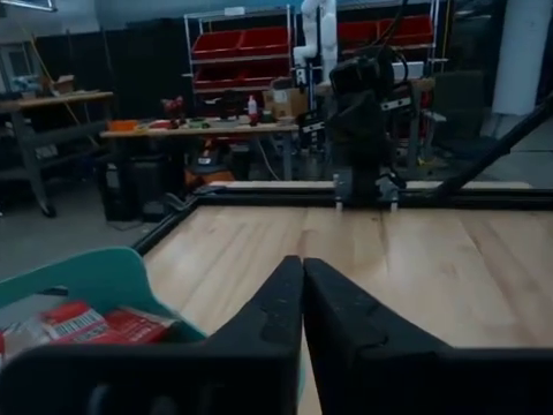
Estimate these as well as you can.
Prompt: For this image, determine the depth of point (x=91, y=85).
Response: Roughly 12.6 feet.

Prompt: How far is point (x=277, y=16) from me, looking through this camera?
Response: Roughly 11.4 feet.

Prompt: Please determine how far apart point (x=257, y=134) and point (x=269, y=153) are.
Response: Roughly 1.2 feet.

